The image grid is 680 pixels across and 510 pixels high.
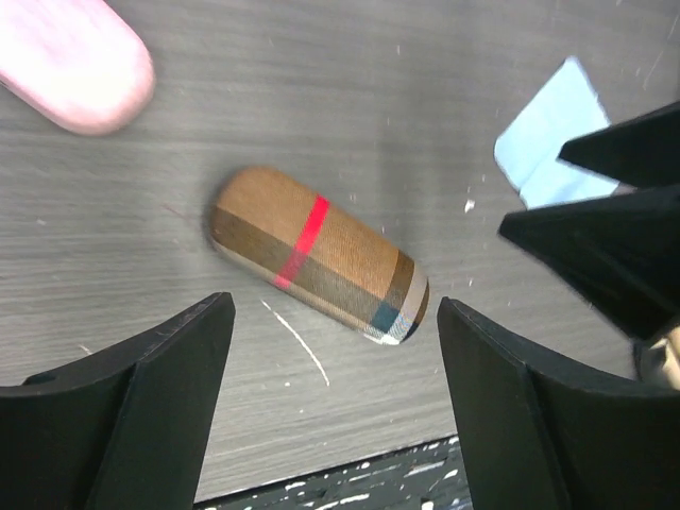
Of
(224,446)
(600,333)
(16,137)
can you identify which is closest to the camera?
(16,137)

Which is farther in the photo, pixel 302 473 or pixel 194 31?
pixel 302 473

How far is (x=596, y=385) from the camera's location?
7.2cm

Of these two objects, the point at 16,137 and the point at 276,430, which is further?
the point at 276,430

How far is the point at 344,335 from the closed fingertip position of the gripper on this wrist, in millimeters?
155

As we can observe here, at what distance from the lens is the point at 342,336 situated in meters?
0.298

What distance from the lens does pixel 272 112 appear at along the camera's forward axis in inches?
10.45

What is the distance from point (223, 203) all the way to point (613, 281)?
0.633ft

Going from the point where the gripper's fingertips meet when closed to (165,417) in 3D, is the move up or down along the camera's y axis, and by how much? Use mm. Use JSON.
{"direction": "down", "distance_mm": 19}

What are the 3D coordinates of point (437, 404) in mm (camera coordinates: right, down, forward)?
(79, 121, 339)

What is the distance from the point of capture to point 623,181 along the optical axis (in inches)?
9.43

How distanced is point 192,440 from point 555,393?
3.52 inches

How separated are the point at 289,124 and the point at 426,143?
0.109 m

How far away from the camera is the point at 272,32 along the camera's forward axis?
0.262m

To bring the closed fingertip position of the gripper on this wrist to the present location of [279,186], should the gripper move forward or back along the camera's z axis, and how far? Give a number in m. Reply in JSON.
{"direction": "forward", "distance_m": 0.090}

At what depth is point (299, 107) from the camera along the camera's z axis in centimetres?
27.3

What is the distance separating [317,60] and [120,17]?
11.7 cm

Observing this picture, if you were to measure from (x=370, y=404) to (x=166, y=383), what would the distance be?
0.795 ft

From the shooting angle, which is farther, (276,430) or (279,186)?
(276,430)

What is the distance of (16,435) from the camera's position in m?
0.052

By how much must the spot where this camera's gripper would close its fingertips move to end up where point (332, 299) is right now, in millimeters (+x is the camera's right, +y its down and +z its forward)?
(-3, 9, 102)

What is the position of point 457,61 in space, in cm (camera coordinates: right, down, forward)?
(9.2, -15.3, 32.4)

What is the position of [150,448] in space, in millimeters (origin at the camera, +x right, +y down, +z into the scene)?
(-39, 40, 85)

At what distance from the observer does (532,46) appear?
14.06 inches

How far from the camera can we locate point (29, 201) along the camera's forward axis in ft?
0.705

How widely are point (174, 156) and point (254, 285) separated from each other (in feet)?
0.299

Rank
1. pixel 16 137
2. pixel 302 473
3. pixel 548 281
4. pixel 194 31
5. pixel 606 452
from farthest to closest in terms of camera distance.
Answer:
pixel 548 281
pixel 302 473
pixel 194 31
pixel 16 137
pixel 606 452
